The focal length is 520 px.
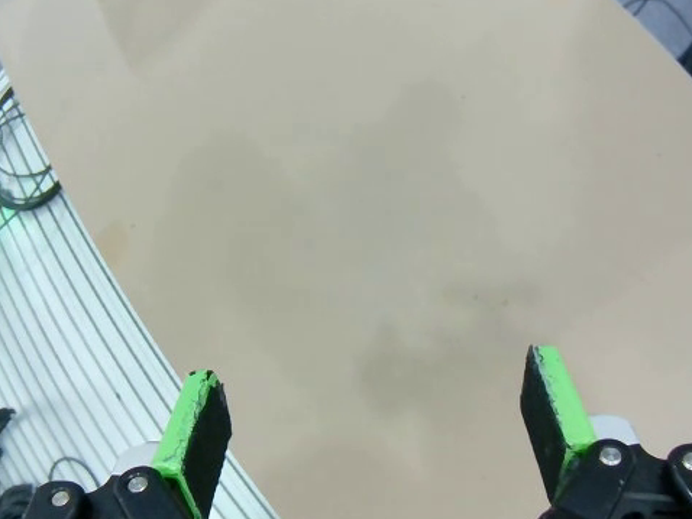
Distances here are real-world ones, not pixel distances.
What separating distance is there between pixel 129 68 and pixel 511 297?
0.478 m

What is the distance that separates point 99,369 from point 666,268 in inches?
27.84

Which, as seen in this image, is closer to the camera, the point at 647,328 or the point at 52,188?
the point at 647,328

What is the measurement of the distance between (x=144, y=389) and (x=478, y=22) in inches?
23.96

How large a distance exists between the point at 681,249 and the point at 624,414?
0.163 meters

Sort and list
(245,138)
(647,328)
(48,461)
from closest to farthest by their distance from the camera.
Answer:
(647,328), (245,138), (48,461)

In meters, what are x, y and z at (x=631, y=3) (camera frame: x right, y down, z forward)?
(0.867, -0.756, 1.277)

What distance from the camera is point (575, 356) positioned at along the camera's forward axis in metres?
0.440

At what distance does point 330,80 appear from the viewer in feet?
1.638

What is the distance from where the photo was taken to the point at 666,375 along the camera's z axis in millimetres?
423

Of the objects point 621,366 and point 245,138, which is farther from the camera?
point 245,138

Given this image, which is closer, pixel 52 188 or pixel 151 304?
pixel 151 304

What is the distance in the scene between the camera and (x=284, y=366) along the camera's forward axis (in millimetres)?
481

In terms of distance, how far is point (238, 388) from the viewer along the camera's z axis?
1.595 feet

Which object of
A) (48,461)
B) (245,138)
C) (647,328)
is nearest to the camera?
(647,328)

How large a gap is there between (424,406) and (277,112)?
0.316 m

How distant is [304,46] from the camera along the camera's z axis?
0.507 metres

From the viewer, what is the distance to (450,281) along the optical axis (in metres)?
0.464

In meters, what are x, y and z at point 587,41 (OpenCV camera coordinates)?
(0.247, -0.218, 0.461)

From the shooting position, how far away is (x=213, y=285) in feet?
1.637

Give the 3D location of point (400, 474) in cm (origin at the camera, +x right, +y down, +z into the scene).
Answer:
(5.2, 19.8, 45.4)

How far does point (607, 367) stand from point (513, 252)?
0.140 m

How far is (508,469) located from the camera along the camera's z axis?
43.9 centimetres
